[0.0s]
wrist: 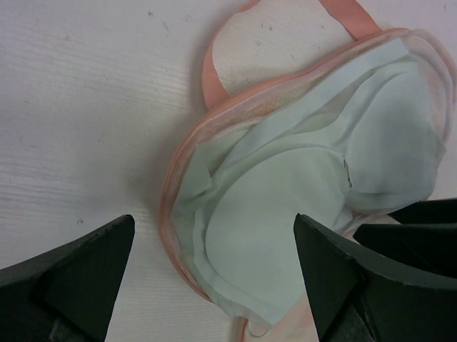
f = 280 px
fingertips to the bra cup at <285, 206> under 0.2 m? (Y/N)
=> Y
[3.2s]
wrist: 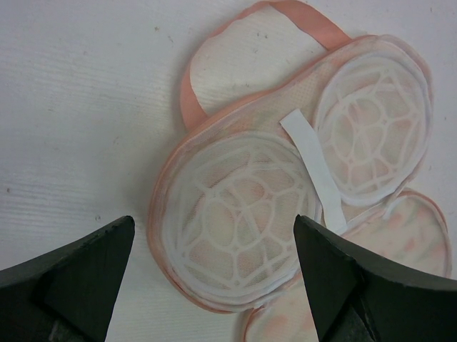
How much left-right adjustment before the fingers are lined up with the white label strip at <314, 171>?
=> 0.084 m right
